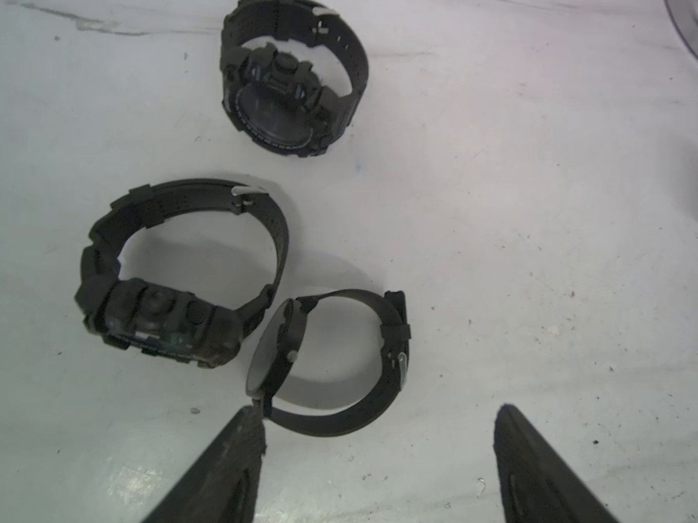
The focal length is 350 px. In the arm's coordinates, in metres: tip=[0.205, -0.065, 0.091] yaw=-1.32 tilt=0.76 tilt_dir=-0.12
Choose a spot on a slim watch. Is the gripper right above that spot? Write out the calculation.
Slim watch: at (330, 357)
Where the gripper would land: (317, 372)
Offset right in the picture: about 0.007 m
Offset up in the picture: about 0.007 m
Picture right, in the arm's axes = (cos(yaw), sin(yaw)) = (cos(-1.32), sin(-1.32)) = (0.248, -0.969)
Picture up, in the arm's axes = (-sin(yaw), cos(yaw)) = (0.969, 0.248)
Move = offset right * picture right + offset up * picture up = 0.007 * (0.248, -0.969) + 0.007 * (0.969, 0.248) = (0.009, -0.005) m
Goal = tip + move = (0.205, -0.065) + (0.009, -0.005) = (0.214, -0.070) m
Distance to move = sqrt(0.009^2 + (-0.005)^2) = 0.010 m
Lined up (within 0.02 m)? 0.010 < 0.02, so yes
